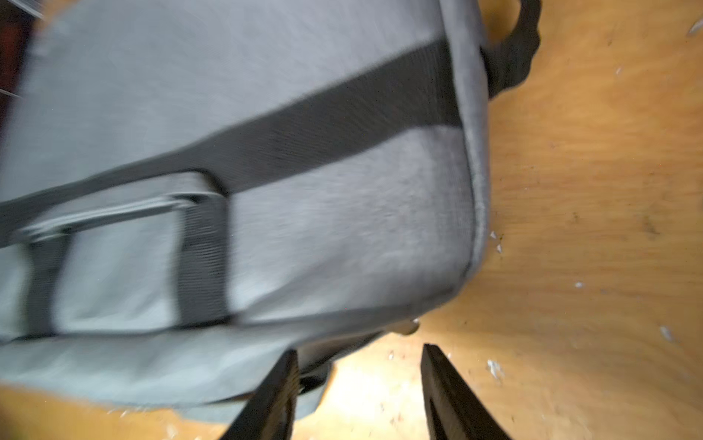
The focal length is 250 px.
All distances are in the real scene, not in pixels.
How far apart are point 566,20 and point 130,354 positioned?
11.28 inches

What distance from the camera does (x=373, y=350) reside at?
0.16m

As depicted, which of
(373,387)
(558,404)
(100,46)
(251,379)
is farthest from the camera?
(100,46)

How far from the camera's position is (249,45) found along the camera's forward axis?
0.14 m

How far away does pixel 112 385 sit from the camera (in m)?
0.12

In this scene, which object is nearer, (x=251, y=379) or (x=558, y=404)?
(x=251, y=379)

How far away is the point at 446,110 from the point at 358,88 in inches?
1.57

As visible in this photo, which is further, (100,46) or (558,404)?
(100,46)

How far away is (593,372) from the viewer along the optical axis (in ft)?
0.39

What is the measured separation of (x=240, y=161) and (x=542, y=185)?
0.17 metres

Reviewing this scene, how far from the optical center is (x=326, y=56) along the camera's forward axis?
0.399 ft

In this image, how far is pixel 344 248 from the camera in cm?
10.1

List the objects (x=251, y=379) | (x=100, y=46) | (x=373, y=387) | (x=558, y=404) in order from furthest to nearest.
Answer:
1. (x=100, y=46)
2. (x=373, y=387)
3. (x=558, y=404)
4. (x=251, y=379)

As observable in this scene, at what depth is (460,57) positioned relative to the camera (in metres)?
0.11

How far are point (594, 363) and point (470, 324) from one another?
0.05 m

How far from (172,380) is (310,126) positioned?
122 mm

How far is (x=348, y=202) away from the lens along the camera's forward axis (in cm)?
10.7

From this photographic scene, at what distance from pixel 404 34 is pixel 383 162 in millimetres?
57

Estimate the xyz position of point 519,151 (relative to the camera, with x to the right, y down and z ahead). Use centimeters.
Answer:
(9.8, -3.7, 14.6)

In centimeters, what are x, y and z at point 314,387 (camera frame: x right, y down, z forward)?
(-2.5, 10.3, 16.5)

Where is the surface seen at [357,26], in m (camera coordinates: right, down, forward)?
(0.003, -0.086, 0.119)

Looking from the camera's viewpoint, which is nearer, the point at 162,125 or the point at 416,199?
the point at 416,199

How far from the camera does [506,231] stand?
142mm
